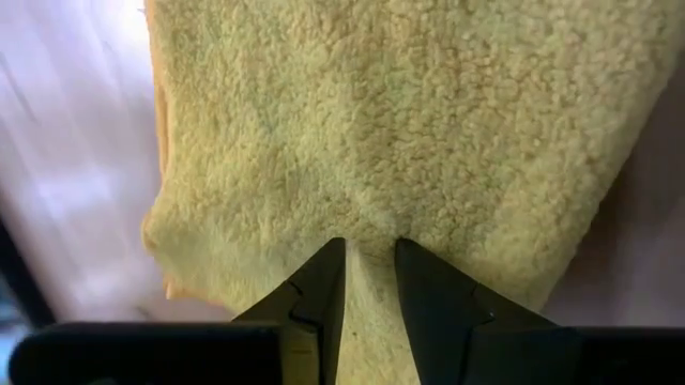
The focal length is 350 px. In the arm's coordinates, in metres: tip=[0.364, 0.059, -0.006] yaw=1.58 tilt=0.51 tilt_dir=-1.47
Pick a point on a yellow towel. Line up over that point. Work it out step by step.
Yellow towel: at (368, 248)
Where the gripper would land: (380, 252)
Offset right in the image ≈ -0.004 m
Offset up in the image ≈ 0.000 m
Image right, in the arm's axes = (cos(yaw), sin(yaw)) = (cos(1.58), sin(1.58)) = (-0.009, 1.000)
Image up, in the arm's axes = (-sin(yaw), cos(yaw)) = (-1.000, -0.009)
Move = offset right × image right + offset up × image up = -0.004 × (-0.009, 1.000) + 0.000 × (-1.000, -0.009) = (0.000, -0.004) m
New position = tip + move = (0.364, 0.059) + (0.000, -0.004) = (0.364, 0.055) m
Length of the move = √(0.000² + (-0.004)²) = 0.004 m
Lined up before moving (within 0.02 m)? 0.004 < 0.02, so yes
